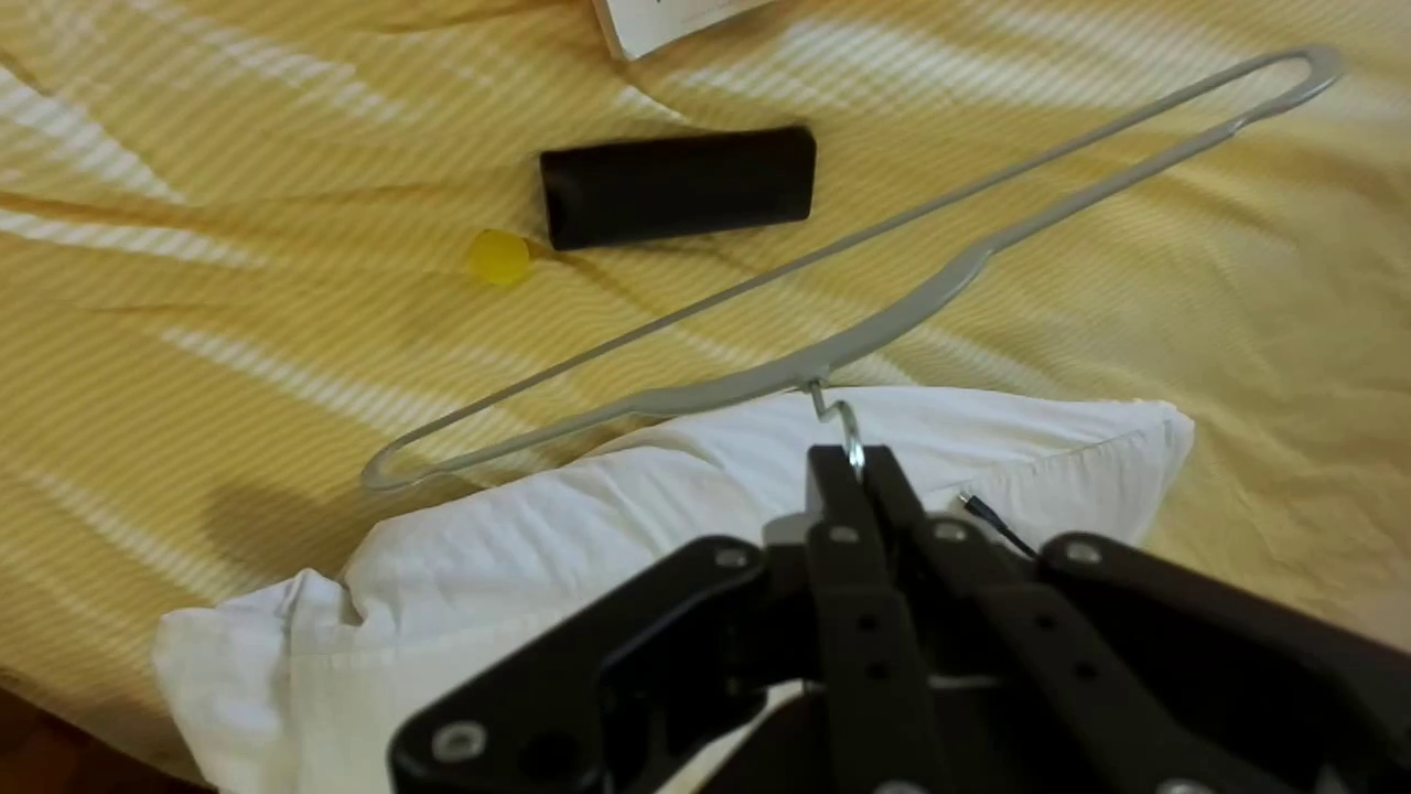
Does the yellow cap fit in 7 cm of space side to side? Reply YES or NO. YES
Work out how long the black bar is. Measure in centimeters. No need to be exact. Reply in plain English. 16 cm, roughly.
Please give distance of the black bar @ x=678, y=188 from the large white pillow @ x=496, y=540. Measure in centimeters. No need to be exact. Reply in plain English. I'd say 22 cm.
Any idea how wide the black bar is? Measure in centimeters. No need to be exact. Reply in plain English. Looks like 6 cm.
